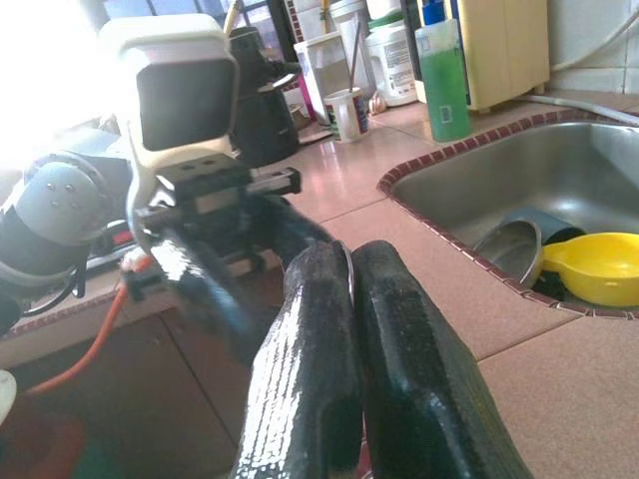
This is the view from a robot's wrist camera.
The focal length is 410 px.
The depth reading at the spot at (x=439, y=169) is 611 millimetres.
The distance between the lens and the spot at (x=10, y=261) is 264 millimetres.
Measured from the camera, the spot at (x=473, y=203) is 641 millimetres away.
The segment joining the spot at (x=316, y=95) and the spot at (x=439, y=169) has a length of 483 millimetres.
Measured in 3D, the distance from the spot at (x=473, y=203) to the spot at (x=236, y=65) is 558 millimetres.
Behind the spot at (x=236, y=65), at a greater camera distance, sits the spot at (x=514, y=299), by 129 millimetres.
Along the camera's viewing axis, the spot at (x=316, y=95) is 983 millimetres out.
